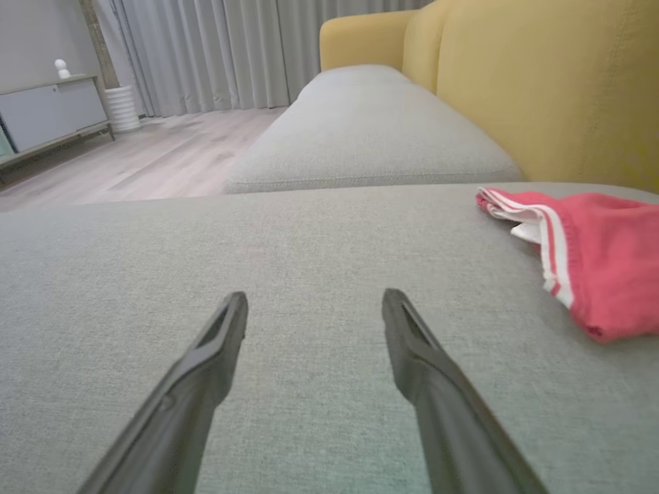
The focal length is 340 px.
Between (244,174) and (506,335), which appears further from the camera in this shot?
(244,174)

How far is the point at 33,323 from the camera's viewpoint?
23.2cm

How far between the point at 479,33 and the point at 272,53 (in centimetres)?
300.6

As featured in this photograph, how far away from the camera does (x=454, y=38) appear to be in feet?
4.040

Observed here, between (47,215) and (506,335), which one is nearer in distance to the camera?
(506,335)

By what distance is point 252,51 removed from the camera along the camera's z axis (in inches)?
136.62

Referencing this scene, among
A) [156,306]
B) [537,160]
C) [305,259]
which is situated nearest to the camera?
[156,306]

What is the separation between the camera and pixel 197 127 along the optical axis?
3043mm

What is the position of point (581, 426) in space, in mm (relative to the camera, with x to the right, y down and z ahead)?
(120, 86, 158)

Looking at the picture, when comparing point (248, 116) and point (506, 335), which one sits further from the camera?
point (248, 116)

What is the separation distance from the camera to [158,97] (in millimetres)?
3698

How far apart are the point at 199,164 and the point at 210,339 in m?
2.125

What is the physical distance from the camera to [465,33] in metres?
1.100

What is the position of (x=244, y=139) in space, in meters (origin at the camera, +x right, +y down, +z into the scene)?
(-0.611, -0.767, 2.465)

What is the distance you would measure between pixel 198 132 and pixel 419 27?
1.871 m

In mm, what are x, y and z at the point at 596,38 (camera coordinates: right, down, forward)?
(369, -288, 492)

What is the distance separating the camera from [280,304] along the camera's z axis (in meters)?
0.233

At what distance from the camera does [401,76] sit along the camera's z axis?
184.8 centimetres

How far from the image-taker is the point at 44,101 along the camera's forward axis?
2175 mm

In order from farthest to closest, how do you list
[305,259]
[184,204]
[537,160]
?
[537,160] > [184,204] > [305,259]

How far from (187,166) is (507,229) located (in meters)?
2.017

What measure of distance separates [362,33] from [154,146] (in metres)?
1.736

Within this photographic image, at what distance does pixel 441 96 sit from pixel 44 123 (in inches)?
97.92
